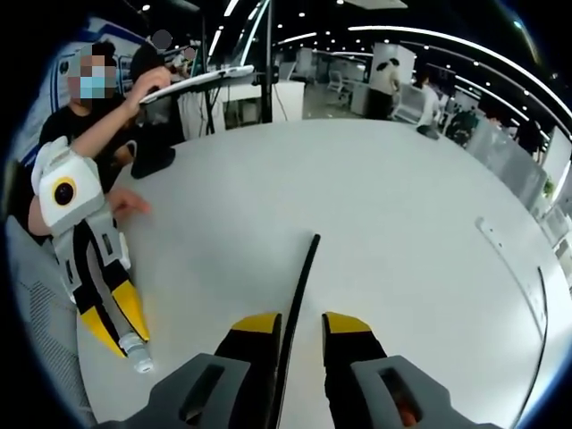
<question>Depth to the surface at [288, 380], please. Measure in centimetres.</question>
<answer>Roughly 9.2 cm from the viewpoint.</answer>
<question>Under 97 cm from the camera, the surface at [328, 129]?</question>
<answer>Yes.</answer>
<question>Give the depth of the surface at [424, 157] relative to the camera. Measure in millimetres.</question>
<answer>Roughly 352 mm from the viewpoint.</answer>
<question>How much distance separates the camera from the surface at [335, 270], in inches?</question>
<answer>Roughly 6.1 in.</answer>
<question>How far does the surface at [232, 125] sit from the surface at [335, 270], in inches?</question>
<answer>Roughly 92.8 in.</answer>
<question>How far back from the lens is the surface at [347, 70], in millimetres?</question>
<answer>About 3409 mm from the camera.</answer>
